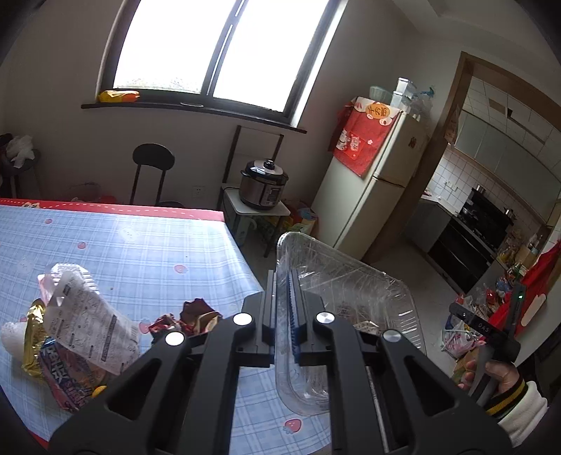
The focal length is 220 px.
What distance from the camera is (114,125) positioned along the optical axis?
2.899 feet

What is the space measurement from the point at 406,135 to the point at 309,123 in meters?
0.753

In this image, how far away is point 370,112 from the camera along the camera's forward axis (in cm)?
133.1

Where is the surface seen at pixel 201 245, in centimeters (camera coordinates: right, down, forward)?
(-20.0, 5.4, 51.5)

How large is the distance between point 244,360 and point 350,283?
0.562 feet

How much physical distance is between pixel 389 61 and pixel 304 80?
923 mm

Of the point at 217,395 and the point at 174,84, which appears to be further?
the point at 174,84

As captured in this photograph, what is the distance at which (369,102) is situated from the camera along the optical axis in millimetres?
1318

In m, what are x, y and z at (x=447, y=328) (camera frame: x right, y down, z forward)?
(1.692, 1.060, 1.501)

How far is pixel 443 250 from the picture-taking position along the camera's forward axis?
8.064ft

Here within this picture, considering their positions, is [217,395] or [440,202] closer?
[217,395]

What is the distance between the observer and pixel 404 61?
1429mm

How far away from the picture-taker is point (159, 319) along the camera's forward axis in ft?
0.931

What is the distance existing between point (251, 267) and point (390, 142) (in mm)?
1300

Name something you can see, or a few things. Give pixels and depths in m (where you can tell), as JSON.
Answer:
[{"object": "counter", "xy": [140, 252], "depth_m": 0.422}, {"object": "clear plastic tray", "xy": [351, 298]}]

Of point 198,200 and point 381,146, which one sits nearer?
point 381,146

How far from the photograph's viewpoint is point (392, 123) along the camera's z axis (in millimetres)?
1187

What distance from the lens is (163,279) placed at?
1.294 feet
